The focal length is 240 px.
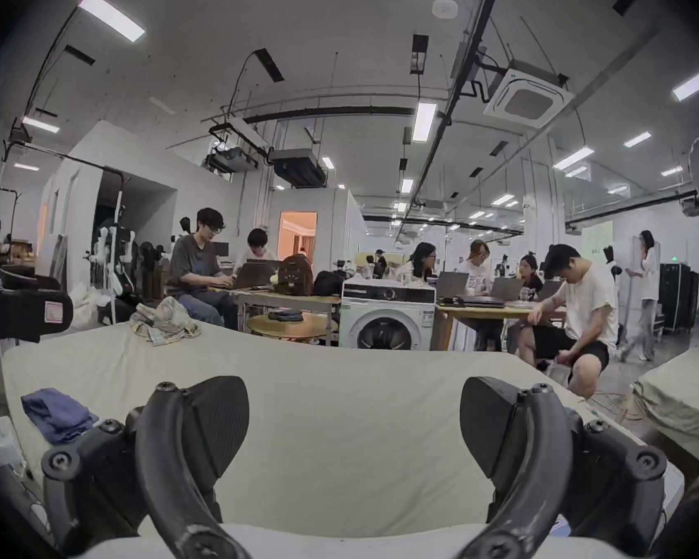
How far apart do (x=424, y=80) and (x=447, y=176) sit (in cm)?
467.0

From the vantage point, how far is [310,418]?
0.510 meters

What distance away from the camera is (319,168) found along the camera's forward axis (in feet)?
19.066

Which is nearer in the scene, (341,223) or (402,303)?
(402,303)

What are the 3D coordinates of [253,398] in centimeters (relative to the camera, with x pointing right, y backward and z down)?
(-26.5, -56.6, 32.9)

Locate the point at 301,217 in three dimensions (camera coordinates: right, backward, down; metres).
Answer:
(-1.368, -6.499, -1.758)

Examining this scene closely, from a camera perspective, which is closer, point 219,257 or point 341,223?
point 219,257

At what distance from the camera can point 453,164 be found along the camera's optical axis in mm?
7429

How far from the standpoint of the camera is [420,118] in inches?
121.98

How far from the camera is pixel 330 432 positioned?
465mm

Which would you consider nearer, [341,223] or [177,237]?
[177,237]

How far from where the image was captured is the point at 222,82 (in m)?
3.843

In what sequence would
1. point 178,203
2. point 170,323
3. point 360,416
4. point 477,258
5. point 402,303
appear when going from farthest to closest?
point 178,203
point 477,258
point 402,303
point 170,323
point 360,416

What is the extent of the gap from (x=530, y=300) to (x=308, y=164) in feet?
17.023

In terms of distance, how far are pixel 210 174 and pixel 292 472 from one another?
6.339m

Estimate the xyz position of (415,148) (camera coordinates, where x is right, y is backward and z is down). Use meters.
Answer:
(2.157, -6.756, -4.282)

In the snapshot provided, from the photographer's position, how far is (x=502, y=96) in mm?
1952

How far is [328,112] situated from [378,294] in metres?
3.669

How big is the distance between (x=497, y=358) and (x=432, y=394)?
1.630ft

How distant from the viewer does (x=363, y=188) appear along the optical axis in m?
8.263

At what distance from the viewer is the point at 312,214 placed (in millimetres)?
6379

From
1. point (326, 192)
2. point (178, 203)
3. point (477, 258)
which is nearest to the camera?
point (477, 258)

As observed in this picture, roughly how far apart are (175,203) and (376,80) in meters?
5.181
